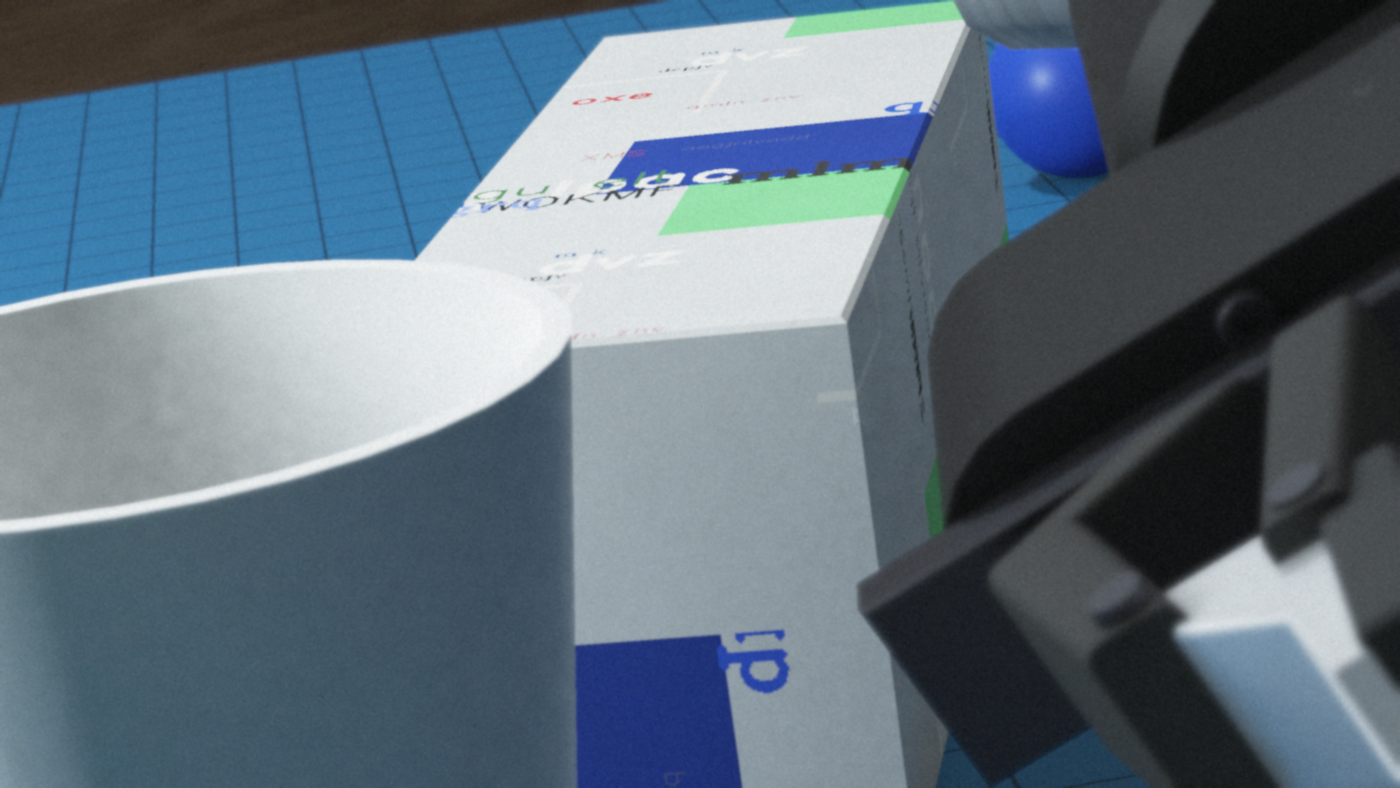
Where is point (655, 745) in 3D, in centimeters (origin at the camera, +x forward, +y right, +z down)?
(49.5, -0.6, 4.6)

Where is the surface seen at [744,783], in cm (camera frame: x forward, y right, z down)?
(49.5, 0.6, 5.1)

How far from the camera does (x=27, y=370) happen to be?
421mm

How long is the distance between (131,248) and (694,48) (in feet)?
0.942

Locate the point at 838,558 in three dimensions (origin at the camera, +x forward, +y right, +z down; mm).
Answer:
(484, 18, 21)

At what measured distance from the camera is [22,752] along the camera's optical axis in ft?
1.145

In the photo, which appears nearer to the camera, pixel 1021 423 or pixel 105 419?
pixel 1021 423

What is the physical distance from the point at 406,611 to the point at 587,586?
0.136 meters

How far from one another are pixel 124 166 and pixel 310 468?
0.671 meters

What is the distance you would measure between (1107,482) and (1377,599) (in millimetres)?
45

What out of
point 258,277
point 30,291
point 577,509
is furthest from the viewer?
point 30,291

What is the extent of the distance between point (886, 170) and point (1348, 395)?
0.274m

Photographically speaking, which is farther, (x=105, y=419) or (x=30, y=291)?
(x=30, y=291)

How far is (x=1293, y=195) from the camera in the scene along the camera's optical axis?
0.303m

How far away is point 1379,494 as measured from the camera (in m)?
0.262

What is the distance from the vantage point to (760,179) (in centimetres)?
55.3

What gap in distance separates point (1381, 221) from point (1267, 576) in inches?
1.62

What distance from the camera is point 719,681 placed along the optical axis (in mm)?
491

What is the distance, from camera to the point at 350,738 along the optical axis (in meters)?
0.355

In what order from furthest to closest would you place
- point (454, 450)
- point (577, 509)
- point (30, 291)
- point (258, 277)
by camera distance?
point (30, 291) > point (577, 509) > point (258, 277) > point (454, 450)

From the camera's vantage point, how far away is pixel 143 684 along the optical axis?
34.6cm

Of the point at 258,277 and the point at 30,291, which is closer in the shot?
the point at 258,277

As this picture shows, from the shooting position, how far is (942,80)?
0.603 metres
